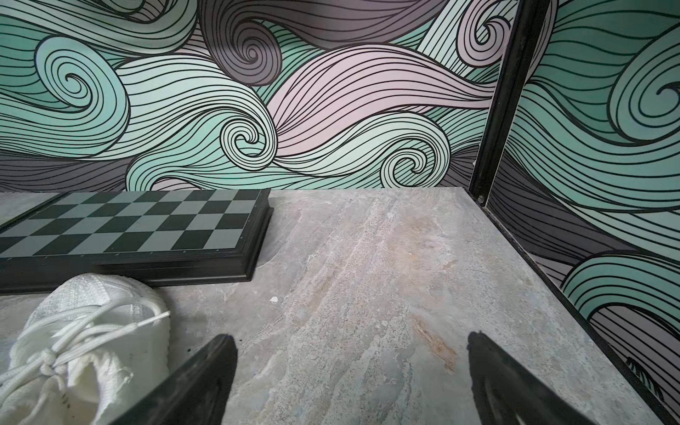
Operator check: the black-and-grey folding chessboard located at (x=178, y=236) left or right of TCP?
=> left
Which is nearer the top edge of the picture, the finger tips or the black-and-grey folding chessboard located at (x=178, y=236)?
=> the black-and-grey folding chessboard located at (x=178, y=236)
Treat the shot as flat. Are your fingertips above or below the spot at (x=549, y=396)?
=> above
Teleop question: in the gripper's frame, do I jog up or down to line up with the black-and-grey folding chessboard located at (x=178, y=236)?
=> down
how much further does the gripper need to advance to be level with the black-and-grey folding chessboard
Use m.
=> about 0.183 meters
